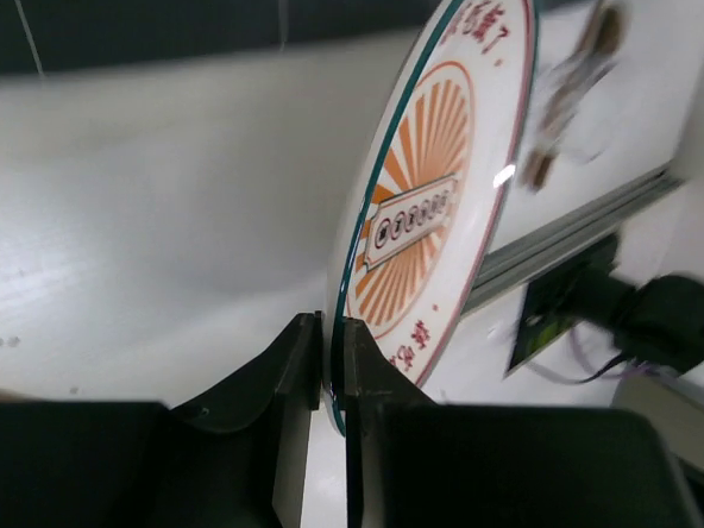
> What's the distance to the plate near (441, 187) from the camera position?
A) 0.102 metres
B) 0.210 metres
B)
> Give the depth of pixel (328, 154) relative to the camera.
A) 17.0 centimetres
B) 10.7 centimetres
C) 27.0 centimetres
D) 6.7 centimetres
C)
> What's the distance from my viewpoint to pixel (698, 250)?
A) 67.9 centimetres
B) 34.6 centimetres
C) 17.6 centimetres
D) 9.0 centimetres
A)
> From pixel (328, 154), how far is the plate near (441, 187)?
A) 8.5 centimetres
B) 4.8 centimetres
A)
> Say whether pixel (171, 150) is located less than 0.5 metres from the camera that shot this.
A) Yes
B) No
A)
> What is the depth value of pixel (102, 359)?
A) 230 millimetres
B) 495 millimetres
A)
